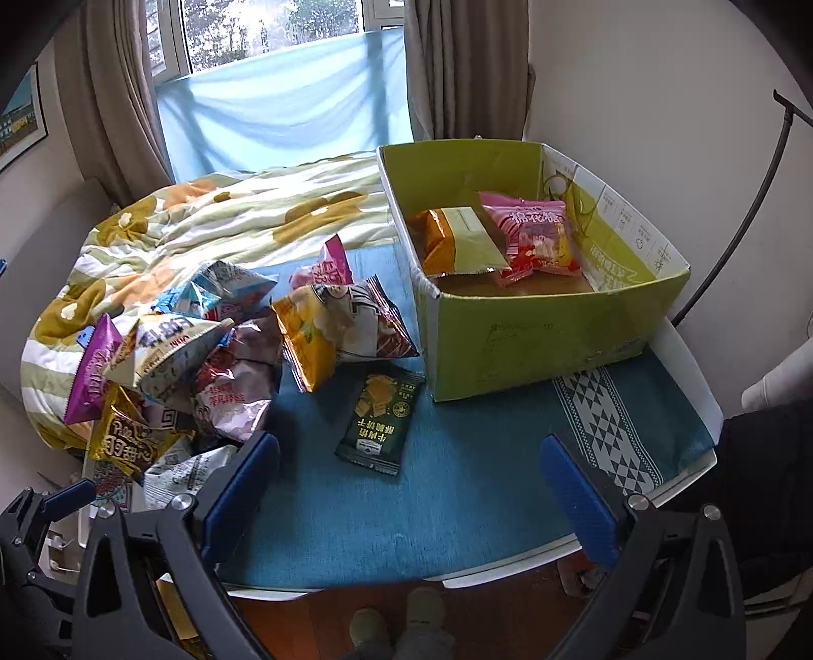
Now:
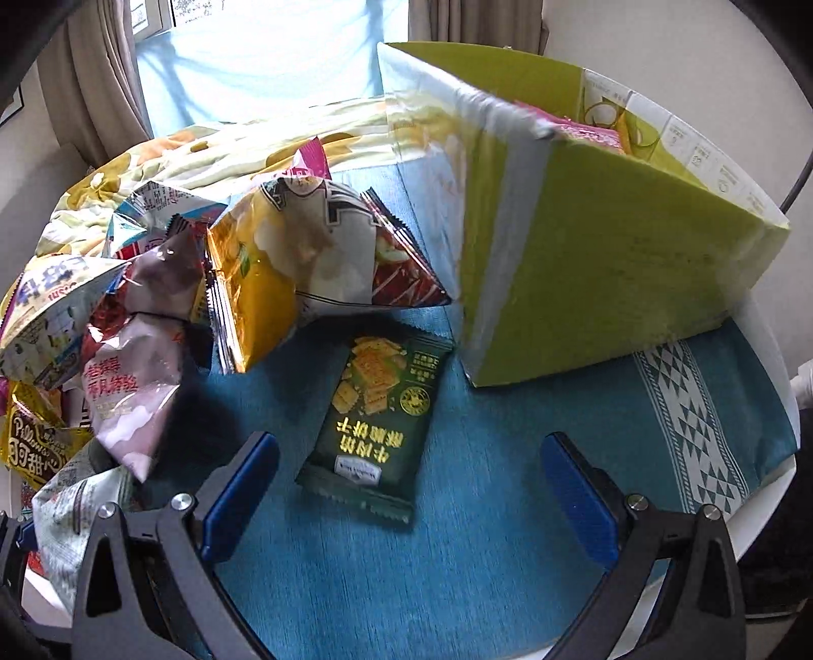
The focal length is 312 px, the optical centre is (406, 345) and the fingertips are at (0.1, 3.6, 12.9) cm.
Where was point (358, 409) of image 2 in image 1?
[369, 414]
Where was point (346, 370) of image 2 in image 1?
[362, 393]
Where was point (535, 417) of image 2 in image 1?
[474, 419]
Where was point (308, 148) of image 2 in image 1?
[332, 243]
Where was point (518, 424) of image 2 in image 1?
[463, 423]
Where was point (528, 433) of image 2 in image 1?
[469, 428]
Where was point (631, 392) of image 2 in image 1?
[549, 404]
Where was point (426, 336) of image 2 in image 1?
[408, 373]
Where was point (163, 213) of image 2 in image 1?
[230, 286]
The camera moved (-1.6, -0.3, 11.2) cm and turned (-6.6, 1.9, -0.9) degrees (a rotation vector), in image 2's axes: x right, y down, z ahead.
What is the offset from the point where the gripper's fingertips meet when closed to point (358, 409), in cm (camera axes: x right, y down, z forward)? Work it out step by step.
In image 1: (369, 414)
Lens distortion: small
Without the rotation = (369, 414) rotated by (6.6, -1.9, 0.9) degrees = (358, 377)
Shift in y = 377 - 409 = -32 px
Pixels from centre = 377 - 345 = 32 px
Depth = (focal length × move down - pixels from centre × move ahead) / shift = (312 × (-0.3) - 32 × 11.2) / (-32) = (-93.6 - 358.4) / (-32) = -452 / (-32) = 14.1 cm
Right of the camera = (x - centre x) × depth / focal length = (358 - 406) × 14.1 / 312 = -2.2 cm
Down from the camera = (y - centre y) × depth / focal length = (409 - 345) × 14.1 / 312 = 2.9 cm
Offset = (right, down, depth) - fingertips = (-2.2, 2.9, 14.1) - (0.1, 3.6, 12.9) = (-2.3, -0.7, 1.2) cm
Is that point where the fingertips would close? maybe
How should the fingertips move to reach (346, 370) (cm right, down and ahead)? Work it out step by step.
In image 1: (362, 393)
Lens distortion: too large to triangulate
Depth ≈ 15.1 cm
Right of the camera = (x - centre x) × depth / focal length = (346 - 406) × 15.1 / 312 = -2.9 cm
Down from the camera = (y - centre y) × depth / focal length = (370 - 345) × 15.1 / 312 = 1.2 cm
Offset = (right, down, depth) - fingertips = (-2.9, 1.2, 15.1) - (0.1, 3.6, 12.9) = (-3.0, -2.4, 2.2) cm
Is that point where the fingertips would close? no
